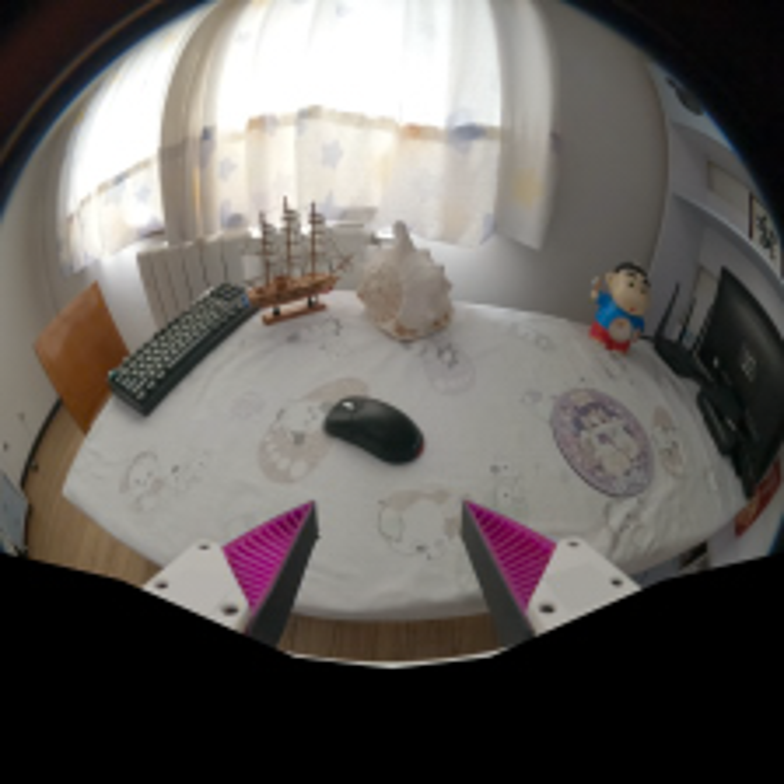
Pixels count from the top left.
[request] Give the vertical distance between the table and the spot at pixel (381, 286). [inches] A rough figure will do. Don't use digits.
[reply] three inches
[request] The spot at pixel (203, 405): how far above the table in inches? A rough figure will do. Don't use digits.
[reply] zero inches
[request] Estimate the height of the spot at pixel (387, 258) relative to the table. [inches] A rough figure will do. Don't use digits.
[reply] five inches
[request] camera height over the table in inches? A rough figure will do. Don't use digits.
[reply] twelve inches
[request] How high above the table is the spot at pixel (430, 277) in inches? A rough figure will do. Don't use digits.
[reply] four inches
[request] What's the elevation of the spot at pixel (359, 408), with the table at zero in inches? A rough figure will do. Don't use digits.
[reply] one inch
